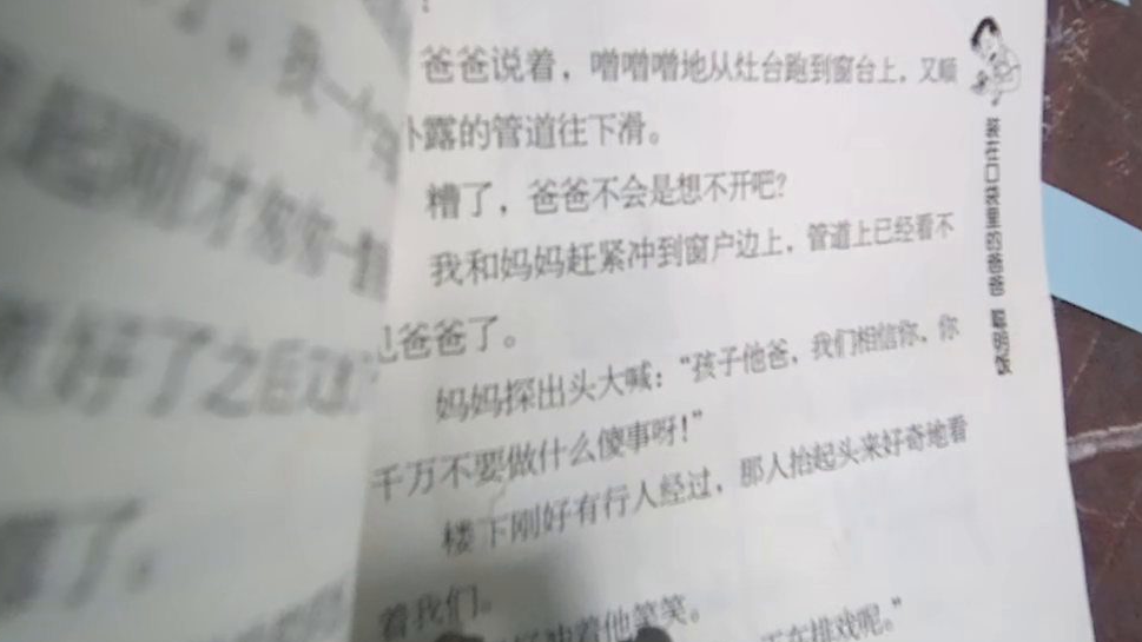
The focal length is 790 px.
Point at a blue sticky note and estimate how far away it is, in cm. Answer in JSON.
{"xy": [1103, 257], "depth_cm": 16.3}
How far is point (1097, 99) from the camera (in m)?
0.168
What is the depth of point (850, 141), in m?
0.122
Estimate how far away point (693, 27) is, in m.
0.113
